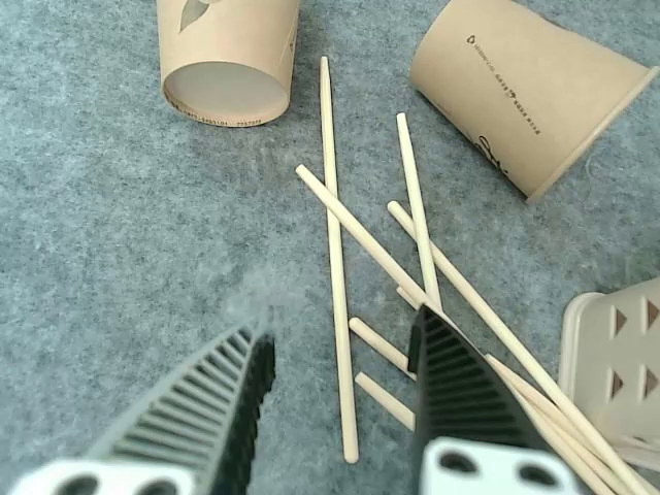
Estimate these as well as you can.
Question: Tell me if the point at (404, 245) is nearer to the camera than 10 cm.
Answer: No.

Question: From this vantage point, how far off is the chopsticks near (335, 258) in centimeters? No need to be exact.
Answer: 20

Question: Which is at less depth: the point at (191, 25) or the point at (597, 198)?
Answer: point at (191, 25)

Question: Does the camera see the point at (418, 111) from a shorter distance than the point at (602, 48)?
Answer: No.

Question: Need to know the nearer one: the point at (538, 305) or the point at (263, 470).
Answer: point at (263, 470)

Question: how far apart the point at (418, 111) and the chopsticks near (335, 258)
Use centimeters. No need to be exact.
Answer: 9

